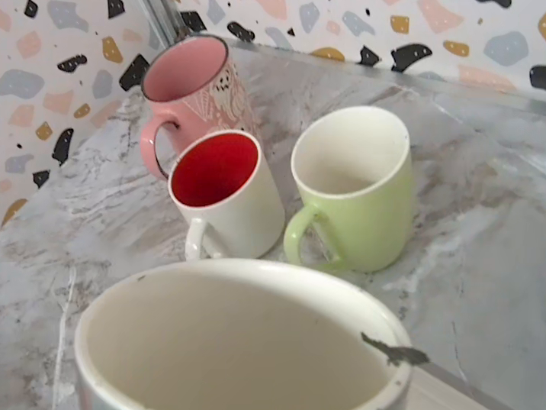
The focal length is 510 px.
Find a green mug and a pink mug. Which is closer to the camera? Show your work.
Green mug: at (350, 154), depth: about 39.0 cm
Pink mug: at (202, 91), depth: about 43.6 cm
Depths: 39.0 < 43.6
Answer: green mug
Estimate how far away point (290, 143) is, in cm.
53.5
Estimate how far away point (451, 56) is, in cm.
51.3
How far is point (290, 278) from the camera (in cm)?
15.2
